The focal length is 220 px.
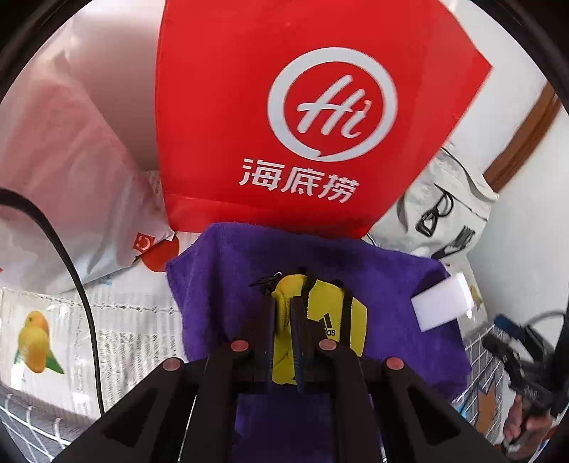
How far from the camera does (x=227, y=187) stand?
166 millimetres

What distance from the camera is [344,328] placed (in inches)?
6.18

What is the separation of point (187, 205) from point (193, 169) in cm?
4.3

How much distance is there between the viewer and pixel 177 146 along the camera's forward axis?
0.128 metres

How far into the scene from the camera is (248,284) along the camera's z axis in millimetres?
191

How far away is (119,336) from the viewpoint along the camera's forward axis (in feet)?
0.456

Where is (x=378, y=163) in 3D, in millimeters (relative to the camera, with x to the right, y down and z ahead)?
(78, -67, 154)

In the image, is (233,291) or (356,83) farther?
(233,291)

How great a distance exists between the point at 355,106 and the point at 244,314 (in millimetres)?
178

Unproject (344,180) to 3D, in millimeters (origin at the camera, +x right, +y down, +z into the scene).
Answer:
(52, -55, 167)

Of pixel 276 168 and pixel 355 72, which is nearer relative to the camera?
pixel 355 72

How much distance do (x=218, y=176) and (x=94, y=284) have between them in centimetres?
15.7

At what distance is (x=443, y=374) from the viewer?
20.5cm

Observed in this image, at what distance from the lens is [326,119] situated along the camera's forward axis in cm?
12.0

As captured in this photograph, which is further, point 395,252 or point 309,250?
point 395,252

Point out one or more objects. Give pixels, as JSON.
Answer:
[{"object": "plastic bag", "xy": [60, 185]}]

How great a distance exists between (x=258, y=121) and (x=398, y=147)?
10.8 centimetres

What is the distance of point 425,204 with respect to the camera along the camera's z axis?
0.226 metres
